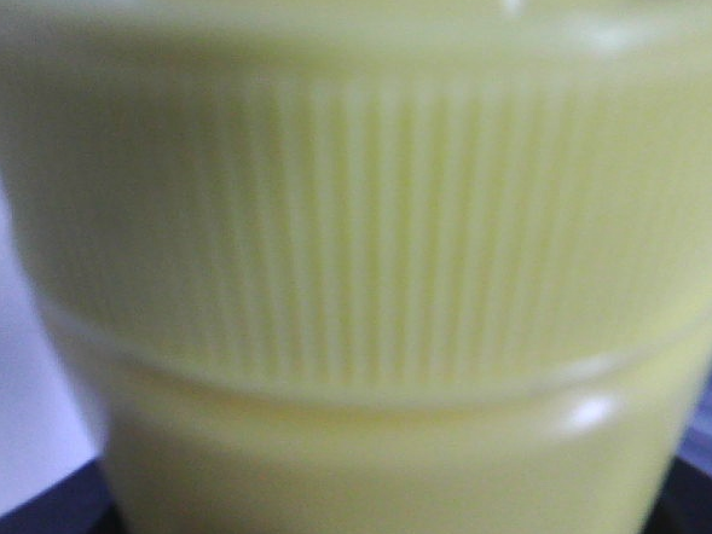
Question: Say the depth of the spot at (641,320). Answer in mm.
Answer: I'd say 153 mm.

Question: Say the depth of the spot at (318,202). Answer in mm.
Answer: I'd say 81 mm.

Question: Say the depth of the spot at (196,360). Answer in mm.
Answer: I'd say 93 mm.

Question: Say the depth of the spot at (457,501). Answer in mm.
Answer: I'd say 71 mm.

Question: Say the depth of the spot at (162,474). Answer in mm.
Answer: I'd say 74 mm.

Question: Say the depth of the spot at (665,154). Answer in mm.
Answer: I'd say 149 mm.

